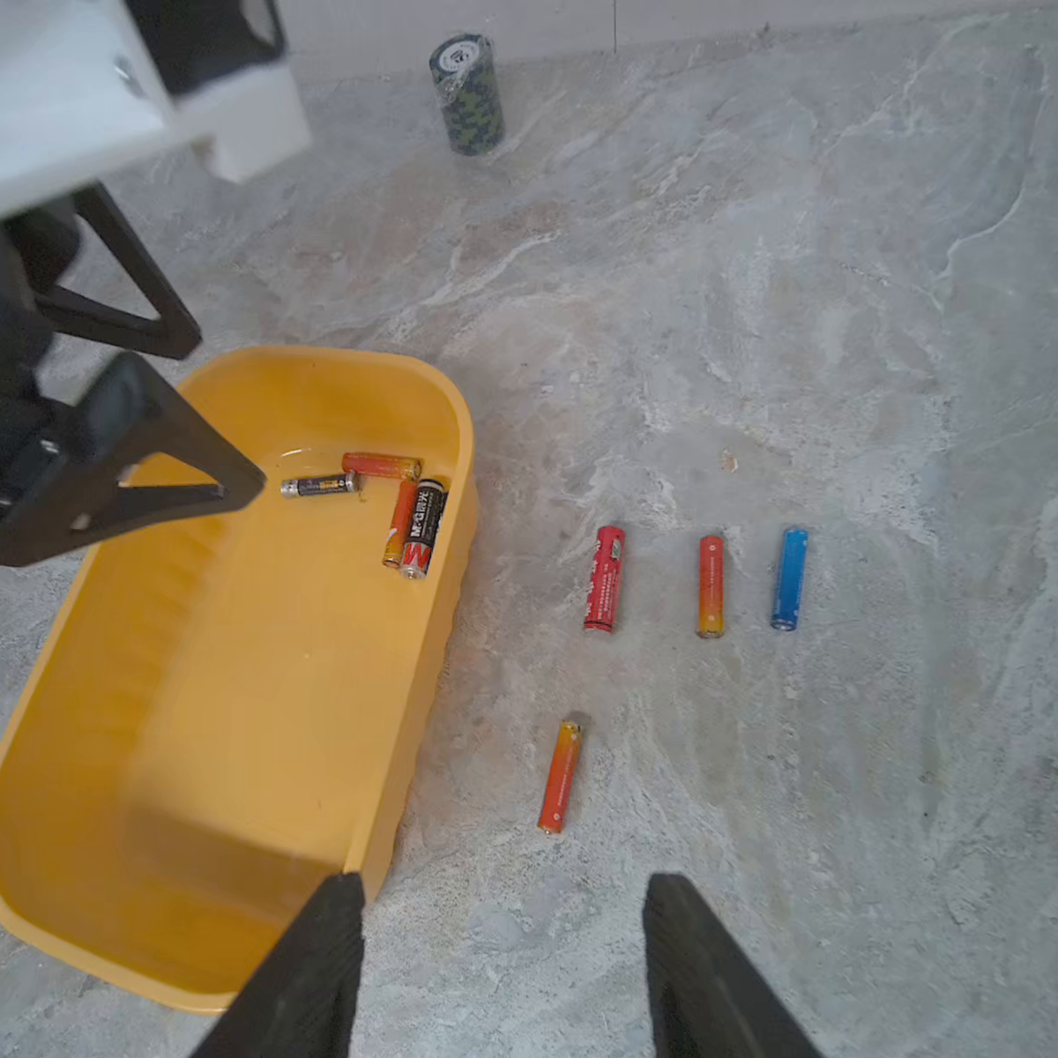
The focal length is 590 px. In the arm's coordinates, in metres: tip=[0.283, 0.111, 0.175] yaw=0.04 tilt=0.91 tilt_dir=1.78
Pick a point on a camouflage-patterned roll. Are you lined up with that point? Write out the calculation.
Camouflage-patterned roll: at (467, 93)
Spot straight below the gripper: (587, 874)
Offset right in the image ≈ -0.050 m
Offset up in the image ≈ 0.416 m
Image right, in the arm's axes = (cos(yaw), sin(yaw)) = (cos(0.04), sin(0.04)) = (0.999, 0.040)
Image up, in the arm's axes = (-sin(yaw), cos(yaw)) = (-0.040, 0.999)
Move = offset right * image right + offset up * image up = -0.050 * (0.999, 0.040) + 0.416 * (-0.040, 0.999) = (-0.067, 0.414) m
Goal = tip + move = (0.283, 0.111) + (-0.067, 0.414) = (0.216, 0.525) m
Length of the move = sqrt((-0.067)^2 + 0.414^2) = 0.419 m
Lined up (within 0.02 m)? 0.419 >= 0.02, so no
